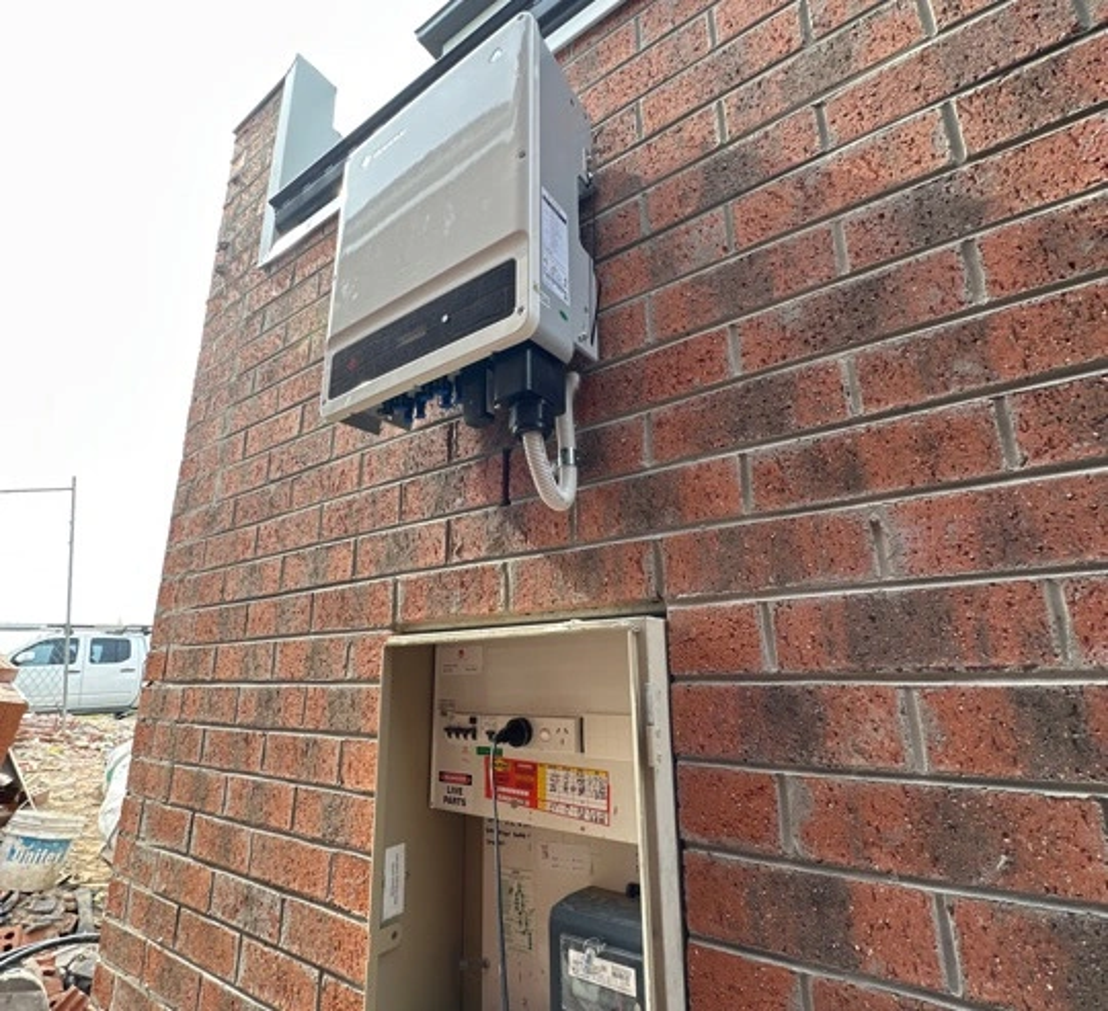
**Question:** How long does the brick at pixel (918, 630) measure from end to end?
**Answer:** Approx. 238 millimeters.

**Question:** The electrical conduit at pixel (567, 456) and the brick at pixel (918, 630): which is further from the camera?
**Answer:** The electrical conduit.

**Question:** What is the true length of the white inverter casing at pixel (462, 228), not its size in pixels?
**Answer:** Approx. 482 millimeters.

